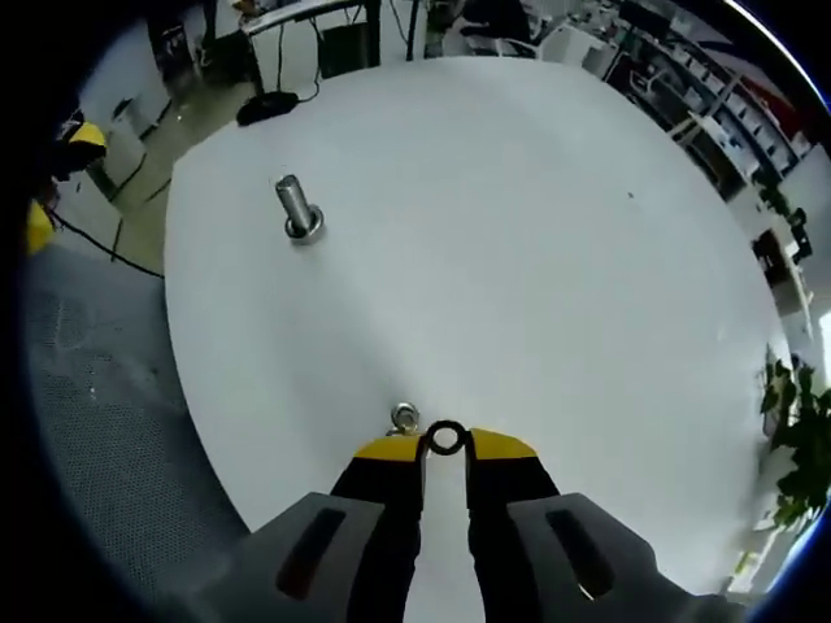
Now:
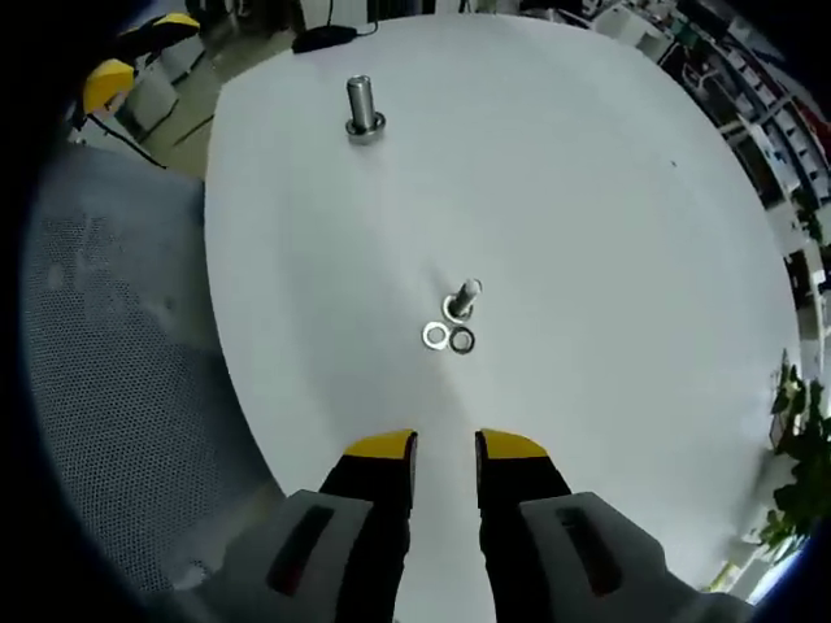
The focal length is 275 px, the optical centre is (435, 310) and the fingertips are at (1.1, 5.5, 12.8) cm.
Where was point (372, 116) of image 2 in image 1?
[309, 214]
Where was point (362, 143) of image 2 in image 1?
[305, 243]
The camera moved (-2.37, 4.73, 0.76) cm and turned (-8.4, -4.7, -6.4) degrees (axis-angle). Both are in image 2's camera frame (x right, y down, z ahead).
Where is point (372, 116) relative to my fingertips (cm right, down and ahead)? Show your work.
Match in image 1: (309, 214)
Lens distortion: too large to triangulate
Depth ≈ 18.7 cm
Right of the camera ≈ -5.4 cm
Down from the camera ≈ -16.6 cm
From the fingertips = (right, down, depth) - fingertips = (-5.4, -16.6, 18.7) - (1.1, 5.5, 12.8) = (-6.5, -22.1, 5.9) cm
Would closing now pinch that exact spot? no
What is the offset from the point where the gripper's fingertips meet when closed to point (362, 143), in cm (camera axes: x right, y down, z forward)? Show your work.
Match in image 1: (305, 243)
Lens distortion: too large to triangulate
Depth ≈ 20.9 cm
Right of the camera ≈ -6.5 cm
Down from the camera ≈ -15.1 cm
From the fingertips = (right, down, depth) - fingertips = (-6.5, -15.1, 20.9) - (1.1, 5.5, 12.8) = (-7.6, -20.6, 8.1) cm
Would closing now pinch that exact spot? no
